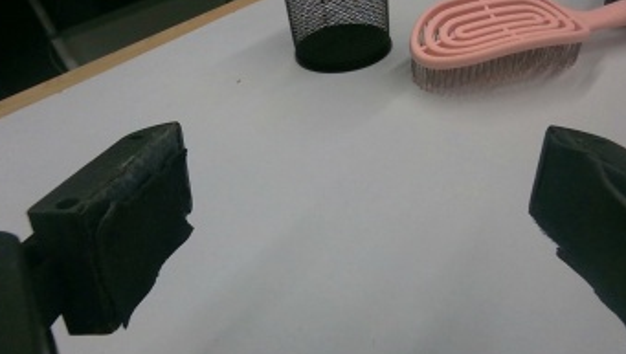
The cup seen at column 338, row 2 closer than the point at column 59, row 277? no
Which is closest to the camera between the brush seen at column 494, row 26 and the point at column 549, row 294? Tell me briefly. Looks like the point at column 549, row 294.
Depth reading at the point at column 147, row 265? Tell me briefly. About 0.081 metres from the camera.
